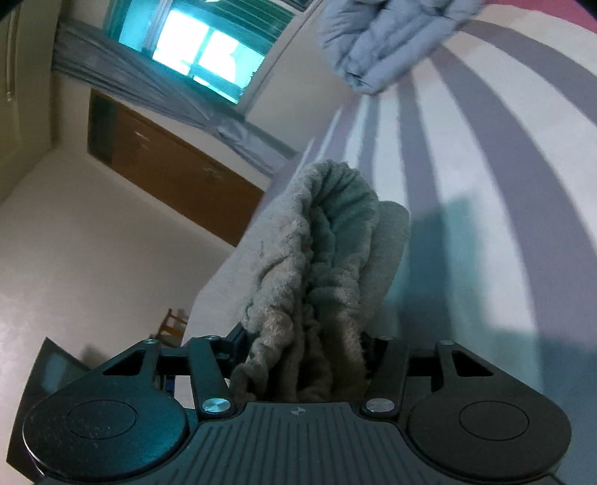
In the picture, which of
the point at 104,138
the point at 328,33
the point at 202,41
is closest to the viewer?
the point at 328,33

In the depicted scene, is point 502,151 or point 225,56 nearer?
point 502,151

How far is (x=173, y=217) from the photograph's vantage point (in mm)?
2356

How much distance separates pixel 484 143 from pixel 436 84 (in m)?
0.222

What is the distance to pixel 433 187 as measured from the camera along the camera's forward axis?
0.246 metres

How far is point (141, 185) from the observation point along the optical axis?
218.7cm

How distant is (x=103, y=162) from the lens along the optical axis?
79.95 inches

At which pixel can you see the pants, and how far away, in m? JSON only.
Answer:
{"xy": [328, 261], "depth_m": 0.134}

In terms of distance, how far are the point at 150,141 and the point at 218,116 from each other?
0.732 meters

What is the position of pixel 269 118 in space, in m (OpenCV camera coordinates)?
(-0.184, -0.872, 1.564)

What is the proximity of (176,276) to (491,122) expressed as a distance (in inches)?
94.14

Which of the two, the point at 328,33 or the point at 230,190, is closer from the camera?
the point at 328,33

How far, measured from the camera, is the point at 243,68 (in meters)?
1.381

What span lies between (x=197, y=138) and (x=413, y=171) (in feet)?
6.118

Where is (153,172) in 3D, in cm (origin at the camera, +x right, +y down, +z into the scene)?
(-124.5, -72.5, 204.8)

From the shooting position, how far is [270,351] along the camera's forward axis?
0.316 feet

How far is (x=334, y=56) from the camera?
530mm

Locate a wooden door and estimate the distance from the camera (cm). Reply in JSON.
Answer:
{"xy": [175, 172], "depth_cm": 200.2}

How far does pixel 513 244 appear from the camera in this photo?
0.140 meters

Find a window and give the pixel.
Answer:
(209,49)
